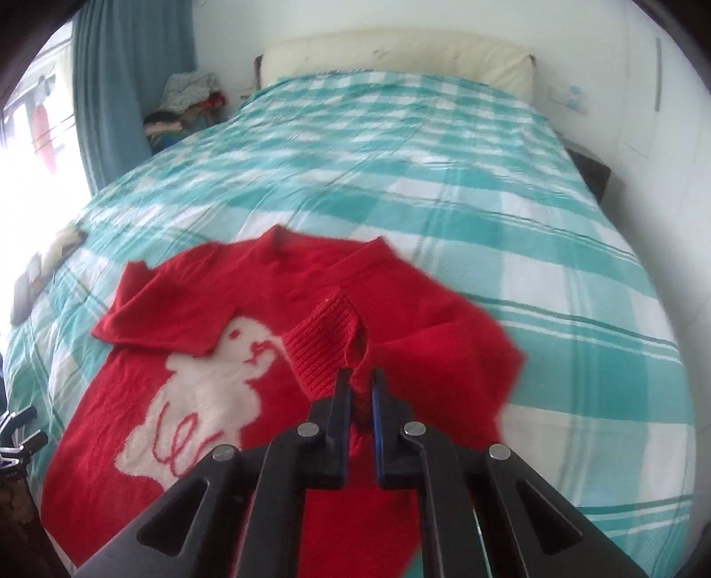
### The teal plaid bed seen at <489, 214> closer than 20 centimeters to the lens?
no

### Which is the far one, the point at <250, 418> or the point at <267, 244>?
the point at <267, 244>

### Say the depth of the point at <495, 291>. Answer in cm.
23.5 centimeters

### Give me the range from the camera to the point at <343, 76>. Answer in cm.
102.5 centimeters

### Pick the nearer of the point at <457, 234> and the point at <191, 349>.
the point at <191, 349>

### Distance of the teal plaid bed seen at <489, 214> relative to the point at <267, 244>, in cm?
28.8 centimeters

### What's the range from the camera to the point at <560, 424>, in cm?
14.9 centimeters

